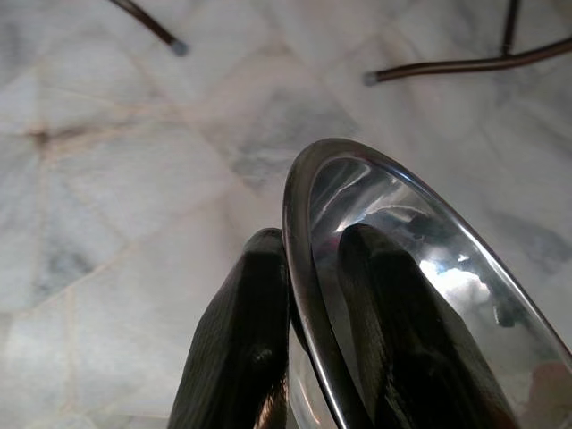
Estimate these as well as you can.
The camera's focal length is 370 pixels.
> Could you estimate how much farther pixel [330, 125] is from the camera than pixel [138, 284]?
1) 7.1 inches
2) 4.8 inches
2)
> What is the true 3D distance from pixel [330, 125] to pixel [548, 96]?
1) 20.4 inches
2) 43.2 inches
1)
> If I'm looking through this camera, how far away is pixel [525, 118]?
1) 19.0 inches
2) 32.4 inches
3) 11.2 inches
2)
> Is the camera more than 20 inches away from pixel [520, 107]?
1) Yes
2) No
1)
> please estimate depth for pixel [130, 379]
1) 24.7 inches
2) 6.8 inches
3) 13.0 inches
1)
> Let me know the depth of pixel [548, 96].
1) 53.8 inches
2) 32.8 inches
2)
